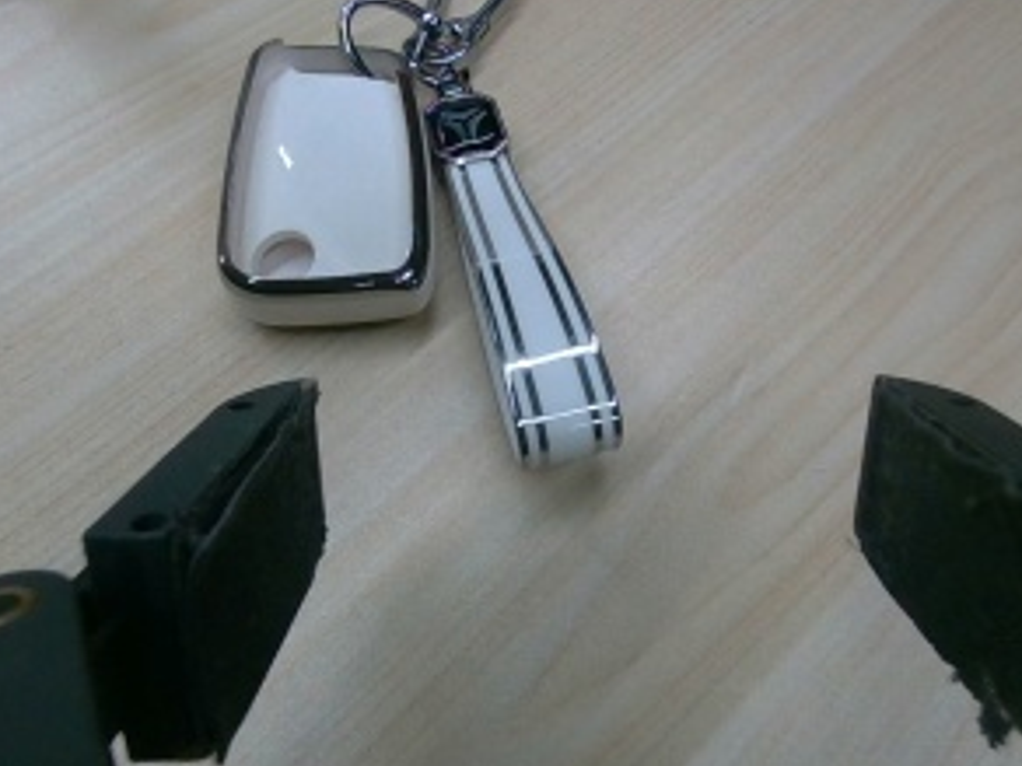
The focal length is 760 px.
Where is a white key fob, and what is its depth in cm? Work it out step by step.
Location: (327, 183)
Opposite edges: (224, 181), (431, 191)
Size in the image = √((431 - 224)² + (191 - 181)²) = 207 px
Physical size ≈ 4.1 cm
Depth = focal length · physical size / size in the image = 760 · 4.1 / 207 = 15.1 cm
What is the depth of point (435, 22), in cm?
18.2
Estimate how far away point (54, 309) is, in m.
0.15
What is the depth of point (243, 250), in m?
0.14
